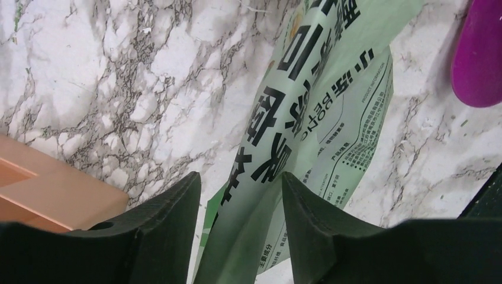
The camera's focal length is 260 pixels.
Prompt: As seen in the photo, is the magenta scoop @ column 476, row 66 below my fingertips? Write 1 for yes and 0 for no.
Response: 0

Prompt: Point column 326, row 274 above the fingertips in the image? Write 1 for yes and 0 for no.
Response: 0

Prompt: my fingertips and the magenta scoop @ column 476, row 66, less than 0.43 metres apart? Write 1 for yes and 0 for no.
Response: 1

